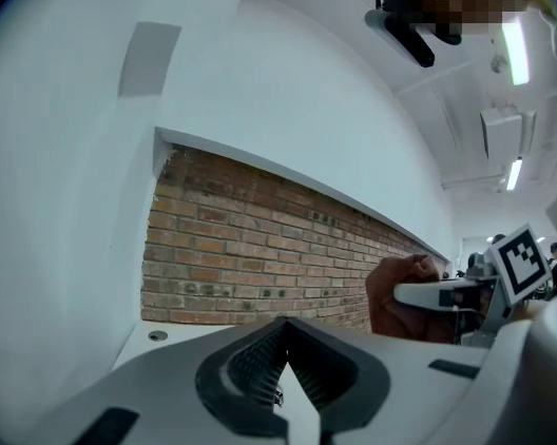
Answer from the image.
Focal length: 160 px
Give me the range from the camera to the spot at x=397, y=246.
[a] 63 cm
[b] 132 cm
b
camera to the spot at x=164, y=277 distance pls
[a] 137 cm
[b] 84 cm
[c] 52 cm
c
What is the depth value of the spot at x=388, y=221?
[a] 104 cm
[b] 180 cm
a
